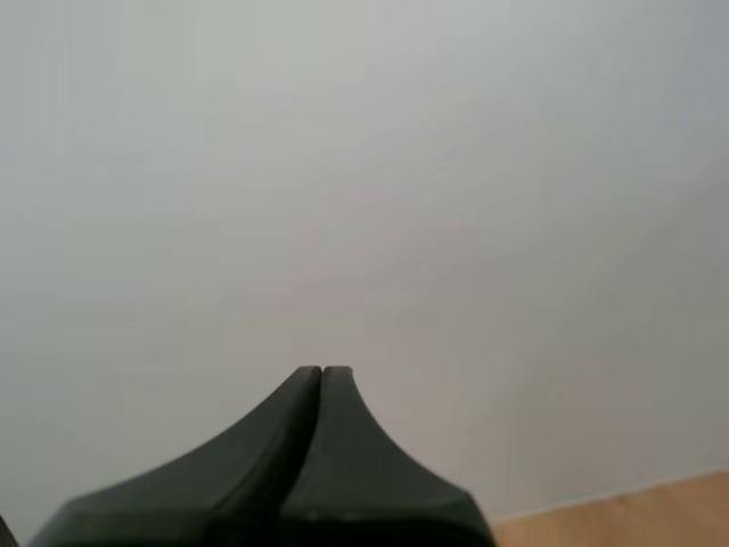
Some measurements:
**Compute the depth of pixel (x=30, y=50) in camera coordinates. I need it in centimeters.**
33.4

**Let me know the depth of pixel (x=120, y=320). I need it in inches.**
16.2

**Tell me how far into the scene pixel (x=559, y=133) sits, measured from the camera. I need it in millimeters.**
380

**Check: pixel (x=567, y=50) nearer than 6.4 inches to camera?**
Nope

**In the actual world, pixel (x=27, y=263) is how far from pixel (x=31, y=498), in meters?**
0.268

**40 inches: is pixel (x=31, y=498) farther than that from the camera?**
Nope

